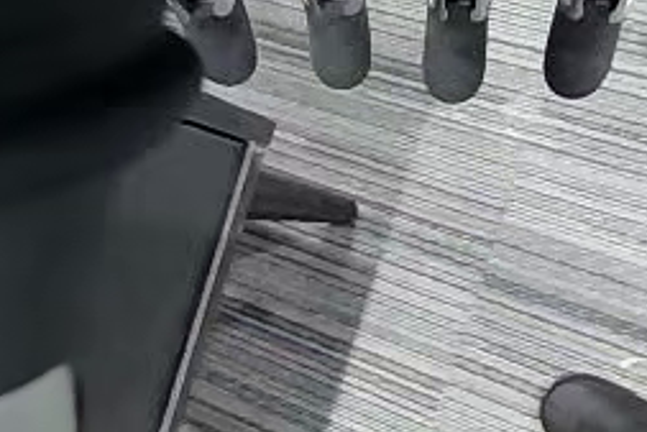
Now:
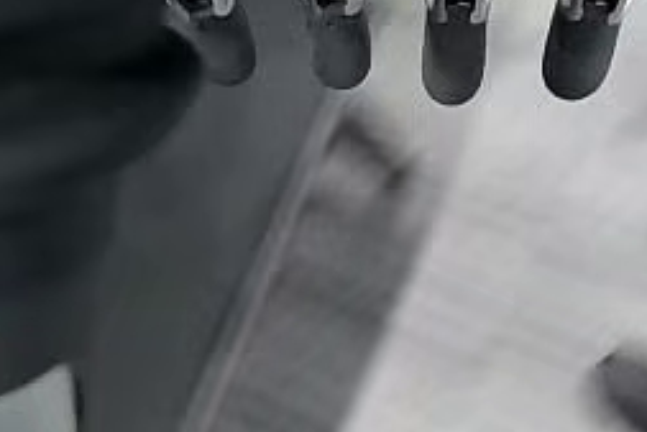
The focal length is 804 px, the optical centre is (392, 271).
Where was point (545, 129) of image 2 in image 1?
[485, 170]
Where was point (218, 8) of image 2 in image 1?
on the gripper
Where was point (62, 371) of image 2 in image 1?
on the gripper
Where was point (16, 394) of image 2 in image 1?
on the gripper
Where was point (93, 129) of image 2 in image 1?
on the gripper
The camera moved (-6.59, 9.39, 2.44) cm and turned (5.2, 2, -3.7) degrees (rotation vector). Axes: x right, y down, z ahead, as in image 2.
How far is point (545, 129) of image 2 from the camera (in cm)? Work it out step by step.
Match in image 1: (485, 170)
Lens distortion: small
Without the rotation = (485, 170) rotated by (-5.2, -2, 3.7) degrees = (460, 249)
Parallax in y = 249 - 129 = 120 px
Pixels from centre = 249 - 271 = -22 px
Depth = (focal length × move down - pixels from centre × move ahead) / parallax = (804 × 9.39 - (-22) × 2.44) / 120 = (7549.56 - (-53.68)) / 120 = 7603.24 / 120 = 63.4 cm
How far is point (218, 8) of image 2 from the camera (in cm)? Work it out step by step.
Match in image 1: it moves with the camera, so can't triangulate
Depth ≈ 14.6 cm
